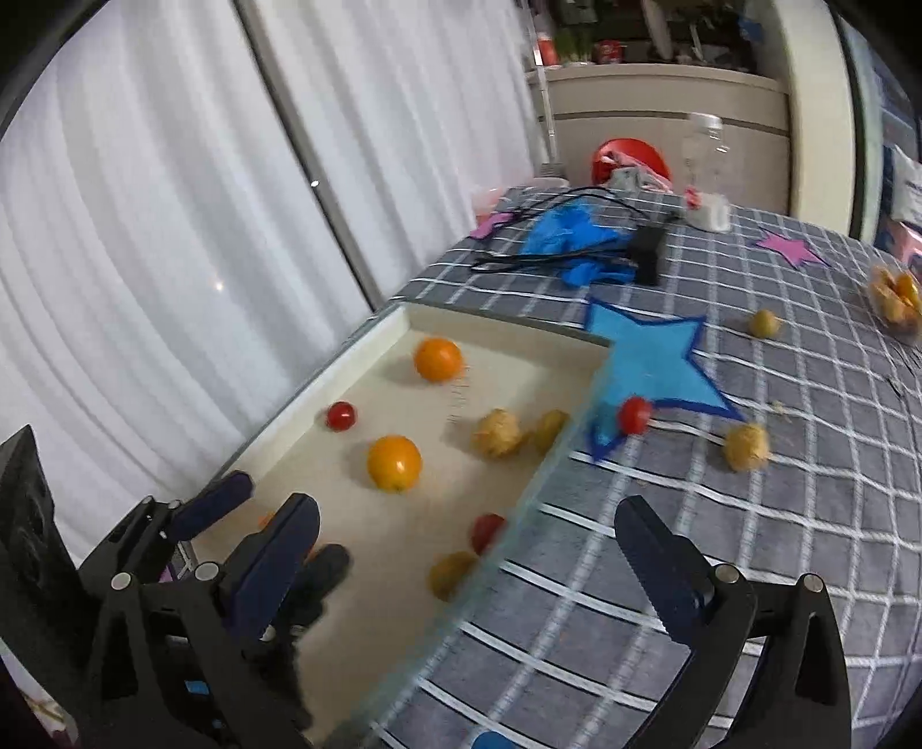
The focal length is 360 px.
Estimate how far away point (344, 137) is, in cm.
55.3
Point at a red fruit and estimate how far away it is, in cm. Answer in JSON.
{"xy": [635, 412], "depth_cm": 18.7}
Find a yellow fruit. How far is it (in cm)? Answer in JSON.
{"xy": [395, 461], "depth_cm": 20.1}
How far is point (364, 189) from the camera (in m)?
0.637
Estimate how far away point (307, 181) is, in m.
0.528
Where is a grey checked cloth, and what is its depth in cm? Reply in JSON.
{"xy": [562, 656], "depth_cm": 12.5}
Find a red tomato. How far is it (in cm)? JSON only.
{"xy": [484, 529], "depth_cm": 16.3}
